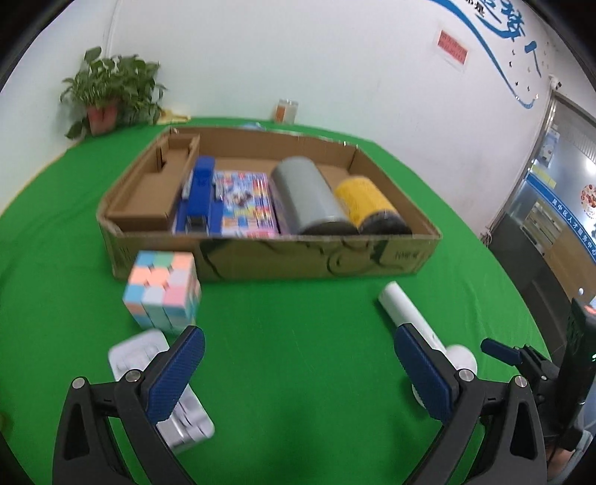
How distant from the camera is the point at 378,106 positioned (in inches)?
34.63

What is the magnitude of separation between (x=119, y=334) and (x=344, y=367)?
214 millimetres

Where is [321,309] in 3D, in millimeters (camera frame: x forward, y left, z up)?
(231, -23, -53)

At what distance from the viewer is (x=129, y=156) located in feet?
1.283

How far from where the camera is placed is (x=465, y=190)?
1411 mm

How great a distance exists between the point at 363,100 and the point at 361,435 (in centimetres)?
115.4

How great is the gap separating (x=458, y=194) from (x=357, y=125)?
109.3cm

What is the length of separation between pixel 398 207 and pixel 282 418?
340 mm

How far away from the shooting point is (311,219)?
20.8 centimetres

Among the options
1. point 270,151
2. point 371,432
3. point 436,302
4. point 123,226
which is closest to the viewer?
point 371,432

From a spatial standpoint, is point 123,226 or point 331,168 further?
point 331,168

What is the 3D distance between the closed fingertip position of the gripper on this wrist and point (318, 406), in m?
0.095

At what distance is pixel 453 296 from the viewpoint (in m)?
0.295

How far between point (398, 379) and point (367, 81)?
1.116 meters

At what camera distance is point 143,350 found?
0.468 ft

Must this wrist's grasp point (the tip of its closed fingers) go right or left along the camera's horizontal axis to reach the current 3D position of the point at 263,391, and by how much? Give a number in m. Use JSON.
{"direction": "left", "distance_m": 0.029}

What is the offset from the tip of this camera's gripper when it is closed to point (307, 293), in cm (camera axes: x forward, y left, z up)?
(11.1, -0.9, -0.3)

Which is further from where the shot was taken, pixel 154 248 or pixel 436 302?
pixel 436 302

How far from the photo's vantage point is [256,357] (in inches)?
7.14

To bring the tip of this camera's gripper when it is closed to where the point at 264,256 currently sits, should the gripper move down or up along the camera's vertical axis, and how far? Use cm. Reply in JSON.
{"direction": "up", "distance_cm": 3.7}

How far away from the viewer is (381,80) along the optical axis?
777 mm

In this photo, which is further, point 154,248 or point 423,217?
point 423,217

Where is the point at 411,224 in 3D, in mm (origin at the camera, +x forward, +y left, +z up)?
(319, -172, 52)

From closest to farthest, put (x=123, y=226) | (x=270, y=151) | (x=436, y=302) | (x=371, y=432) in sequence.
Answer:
(x=371, y=432) < (x=123, y=226) < (x=436, y=302) < (x=270, y=151)

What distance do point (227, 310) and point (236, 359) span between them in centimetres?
5.0

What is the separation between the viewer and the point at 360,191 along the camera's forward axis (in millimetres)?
256

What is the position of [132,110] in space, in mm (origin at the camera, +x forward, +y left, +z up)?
(559, 646, 570)
